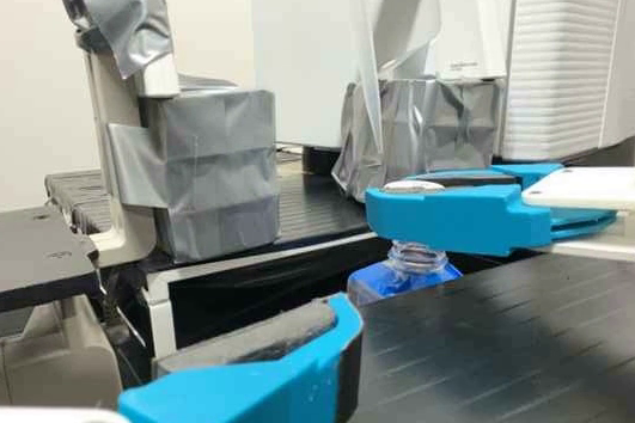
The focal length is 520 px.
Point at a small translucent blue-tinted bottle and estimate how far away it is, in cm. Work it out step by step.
Pixel: (414, 268)
Opposite edges: (348, 281), (445, 255)
Apparent span = √((445 - 348)² + (281 - 255)²) = 100 px
Physical span ≈ 7.1 cm
Distance = focal length × physical span / apparent span = 520 × 7.1 / 100 = 36.9 cm
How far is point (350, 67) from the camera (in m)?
0.57
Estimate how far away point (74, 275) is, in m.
0.28
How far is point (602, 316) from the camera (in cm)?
26.0
